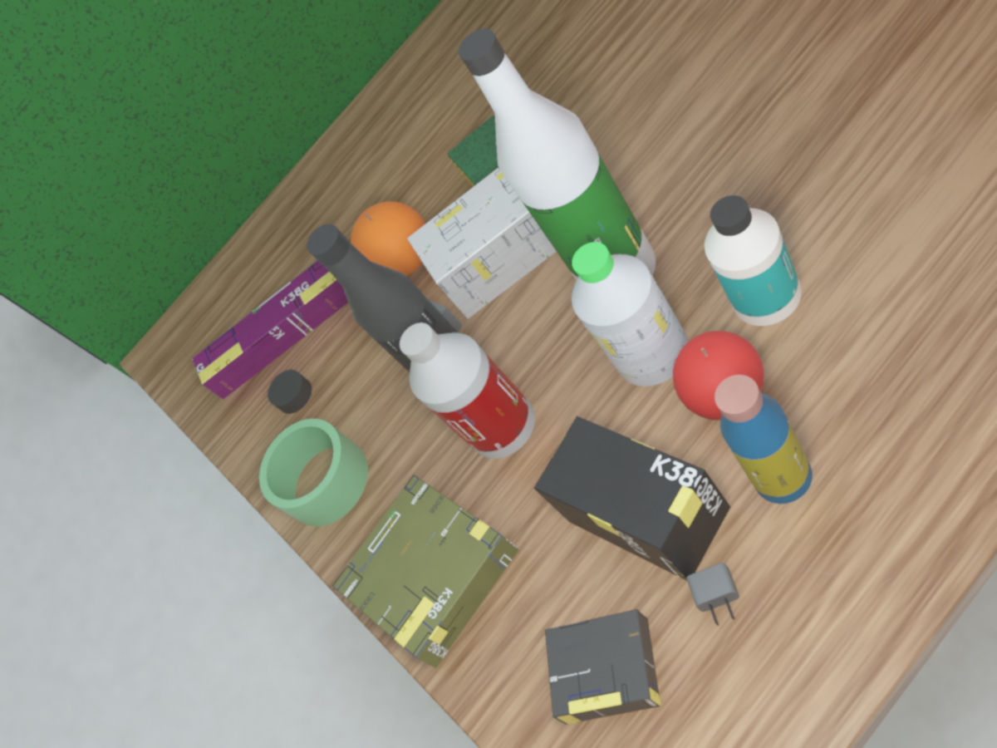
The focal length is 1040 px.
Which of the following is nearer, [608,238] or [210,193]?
[608,238]

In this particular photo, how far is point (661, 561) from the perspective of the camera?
31.32 inches

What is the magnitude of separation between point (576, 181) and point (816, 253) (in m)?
0.23

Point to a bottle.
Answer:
(752, 262)

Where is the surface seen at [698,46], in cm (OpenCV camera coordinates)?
(20.9, -34.2, 108.6)

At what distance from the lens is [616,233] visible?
0.90 m

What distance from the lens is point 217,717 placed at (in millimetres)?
1716

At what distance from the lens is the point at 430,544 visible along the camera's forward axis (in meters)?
0.89

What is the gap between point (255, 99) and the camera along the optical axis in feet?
4.09

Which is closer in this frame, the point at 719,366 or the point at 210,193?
the point at 719,366

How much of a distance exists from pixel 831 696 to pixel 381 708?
39.27 inches

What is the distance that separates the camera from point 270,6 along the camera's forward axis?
1.21 m

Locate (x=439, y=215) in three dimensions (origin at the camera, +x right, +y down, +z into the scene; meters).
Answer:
(-0.058, -0.157, 1.034)

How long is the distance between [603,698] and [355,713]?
3.059 feet

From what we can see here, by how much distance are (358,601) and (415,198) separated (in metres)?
0.48

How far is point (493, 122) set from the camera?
111.5cm

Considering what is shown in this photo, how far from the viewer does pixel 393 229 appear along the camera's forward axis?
1.05 metres

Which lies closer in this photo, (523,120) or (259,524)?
(523,120)
